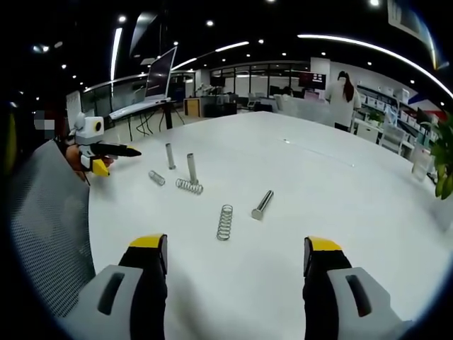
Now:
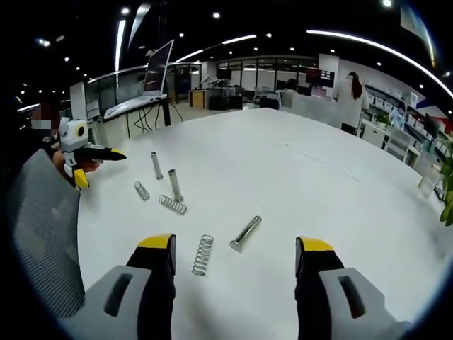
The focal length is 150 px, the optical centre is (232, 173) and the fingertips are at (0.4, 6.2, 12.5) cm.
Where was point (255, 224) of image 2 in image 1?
[269, 196]
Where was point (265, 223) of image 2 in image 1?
[276, 197]
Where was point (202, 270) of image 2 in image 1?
[225, 236]
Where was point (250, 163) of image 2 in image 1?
[255, 154]
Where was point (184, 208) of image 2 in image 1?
[200, 188]
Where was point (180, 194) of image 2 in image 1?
[195, 177]
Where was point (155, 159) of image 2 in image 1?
[169, 149]
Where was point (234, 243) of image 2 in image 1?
[256, 211]
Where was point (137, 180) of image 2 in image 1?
[151, 170]
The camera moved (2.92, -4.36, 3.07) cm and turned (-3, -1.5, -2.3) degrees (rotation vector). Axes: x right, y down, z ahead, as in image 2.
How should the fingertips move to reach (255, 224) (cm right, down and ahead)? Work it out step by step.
Same point in image 1: (269, 196)
Lens distortion: too large to triangulate
Depth by eye: about 19.9 cm
Right of the camera: about 3.2 cm
Down from the camera: about 7.2 cm
Offset = (right, down, depth) - fingertips = (3.2, 7.2, 19.9) - (0.4, 6.2, 12.5) = (2.8, 1.0, 7.4) cm
Between the fingers? no
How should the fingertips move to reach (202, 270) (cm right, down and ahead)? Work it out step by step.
Same point in image 1: (225, 236)
Lens distortion: too large to triangulate
Depth by eye: about 14.5 cm
Right of the camera: about -3.5 cm
Down from the camera: about 11.3 cm
Offset = (right, down, depth) - fingertips = (-3.5, 11.3, 14.5) - (0.4, 6.2, 12.5) = (-3.9, 5.1, 2.0) cm
Between the fingers? no
